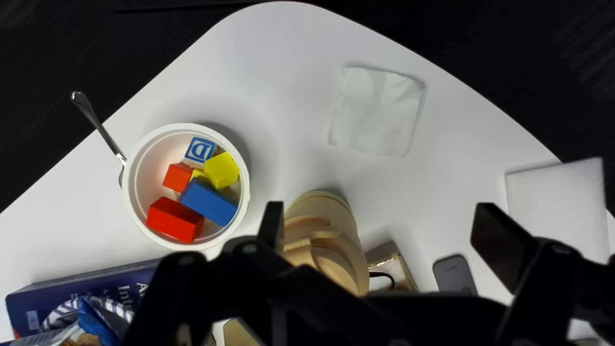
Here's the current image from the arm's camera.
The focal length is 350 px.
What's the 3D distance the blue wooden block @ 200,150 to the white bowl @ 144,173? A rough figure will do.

7 cm

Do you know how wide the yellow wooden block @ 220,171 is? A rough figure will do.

4 cm

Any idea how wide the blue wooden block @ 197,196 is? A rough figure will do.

3 cm

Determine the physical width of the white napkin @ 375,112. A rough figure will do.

11 cm

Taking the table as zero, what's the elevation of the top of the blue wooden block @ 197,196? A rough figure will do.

5 cm

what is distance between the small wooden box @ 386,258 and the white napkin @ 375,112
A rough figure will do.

19 cm

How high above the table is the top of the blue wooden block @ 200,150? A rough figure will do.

2 cm

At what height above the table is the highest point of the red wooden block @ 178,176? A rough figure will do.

3 cm

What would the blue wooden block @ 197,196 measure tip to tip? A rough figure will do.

7 cm

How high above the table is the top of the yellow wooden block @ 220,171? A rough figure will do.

4 cm

